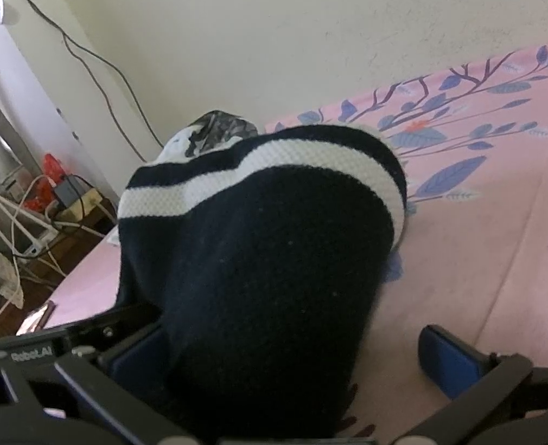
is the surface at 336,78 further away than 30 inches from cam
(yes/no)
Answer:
No.
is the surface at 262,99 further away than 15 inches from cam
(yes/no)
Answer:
Yes.
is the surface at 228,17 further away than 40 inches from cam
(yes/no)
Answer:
No.
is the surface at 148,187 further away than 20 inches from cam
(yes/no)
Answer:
No.
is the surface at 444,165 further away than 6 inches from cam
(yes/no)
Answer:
Yes.
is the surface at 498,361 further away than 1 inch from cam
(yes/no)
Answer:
Yes.
